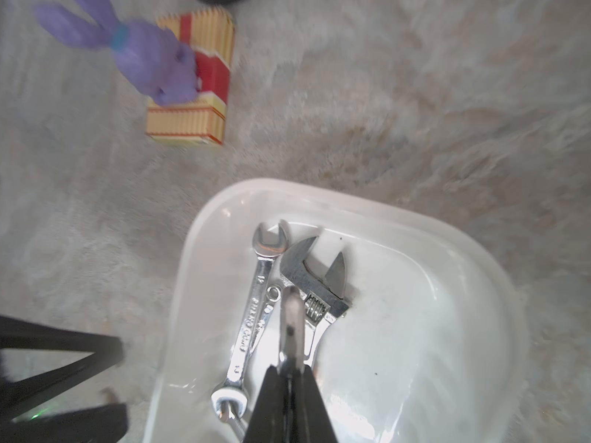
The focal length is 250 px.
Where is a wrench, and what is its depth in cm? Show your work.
Position in the image: (229, 392)
Opposite edges: (223, 421), (268, 243)
Span in the image = √((268 - 223)² + (421 - 243)²) = 184 px
Real span ≈ 14.7 cm
Depth = focal length × real span / span in the image = 250 × 14.7 / 184 = 20.0 cm
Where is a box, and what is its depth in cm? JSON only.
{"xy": [190, 123], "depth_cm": 19.9}
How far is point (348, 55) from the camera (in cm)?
17.7
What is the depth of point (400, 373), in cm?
16.7
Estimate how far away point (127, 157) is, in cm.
25.1
